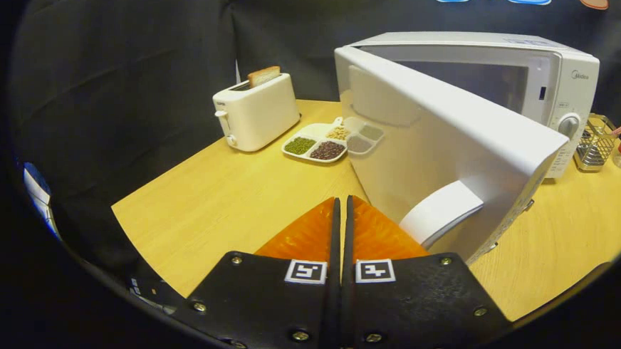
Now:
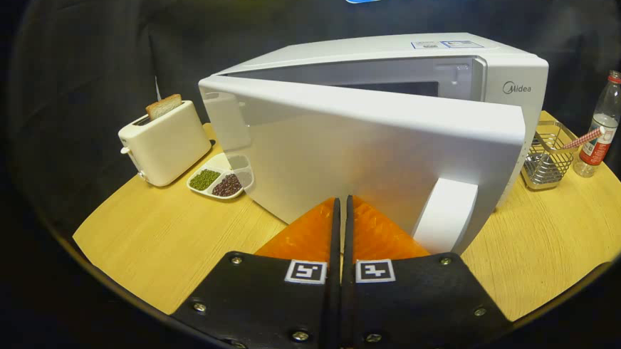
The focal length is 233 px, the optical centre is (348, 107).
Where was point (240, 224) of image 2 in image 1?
[342, 184]
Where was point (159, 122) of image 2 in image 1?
[261, 89]
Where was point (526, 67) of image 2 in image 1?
[588, 62]
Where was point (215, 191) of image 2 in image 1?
[313, 155]
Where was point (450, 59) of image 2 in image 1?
[535, 52]
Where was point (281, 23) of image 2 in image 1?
[375, 14]
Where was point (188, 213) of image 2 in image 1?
[282, 175]
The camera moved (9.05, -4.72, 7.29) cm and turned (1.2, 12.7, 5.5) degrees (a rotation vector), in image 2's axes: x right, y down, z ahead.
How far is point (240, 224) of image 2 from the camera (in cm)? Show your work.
In image 1: (342, 184)
Lens distortion: too large to triangulate
Estimated depth ≈ 29.2 cm
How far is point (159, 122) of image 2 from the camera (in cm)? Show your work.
In image 1: (261, 89)
Lens distortion: too large to triangulate
Estimated depth ≈ 38.0 cm
